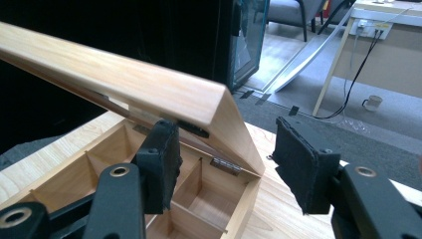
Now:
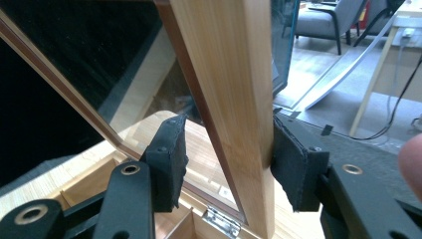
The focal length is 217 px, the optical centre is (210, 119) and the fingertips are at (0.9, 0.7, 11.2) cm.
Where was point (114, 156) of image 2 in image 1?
[125, 123]
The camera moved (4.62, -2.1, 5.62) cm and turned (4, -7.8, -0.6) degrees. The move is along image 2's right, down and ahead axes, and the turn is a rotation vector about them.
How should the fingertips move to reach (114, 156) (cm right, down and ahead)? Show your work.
Match in image 1: (125, 123)
Lens distortion: small
With the camera's turn undone = (125, 123) rotated by (-4, 7.8, 0.6) degrees = (157, 137)
Shift in x = 157 - 114 = 43 px
Pixels from centre = 157 - 210 = -53 px
Depth = (focal length · move right - pixels from centre · move ahead) / shift = (217 · 4.62 - (-53) · 5.62) / 43 = (1002.54 - (-297.86)) / 43 = 1300.4 / 43 = 30.2 cm
Right of the camera ≈ -13.4 cm
Down from the camera ≈ 5.3 cm
Offset = (right, down, depth) - fingertips = (-13.4, 5.3, 30.2) - (0.9, 0.7, 11.2) = (-14.3, 4.6, 19.0) cm
Between the fingers? no
